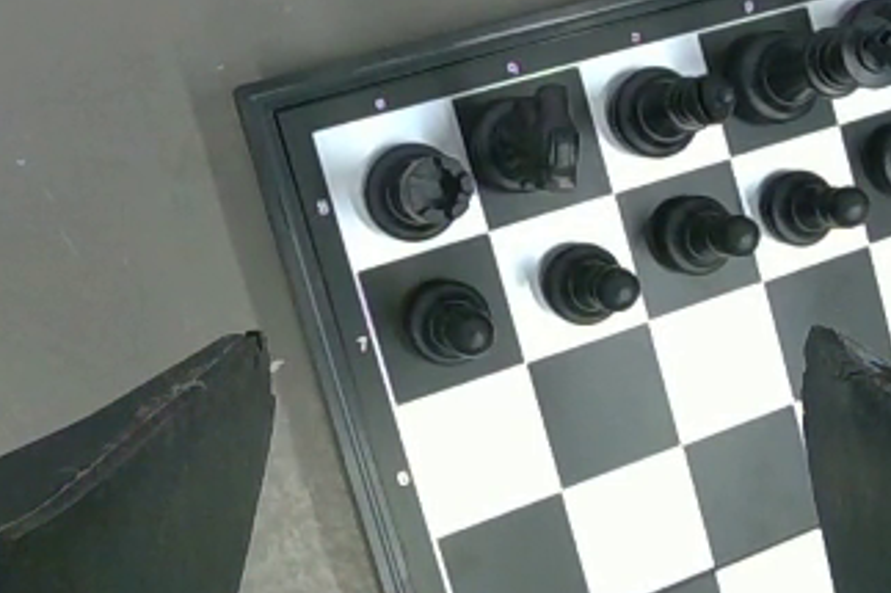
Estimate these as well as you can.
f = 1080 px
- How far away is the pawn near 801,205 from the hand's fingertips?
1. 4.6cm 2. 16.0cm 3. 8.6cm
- 2
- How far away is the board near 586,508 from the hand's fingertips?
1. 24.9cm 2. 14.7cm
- 2
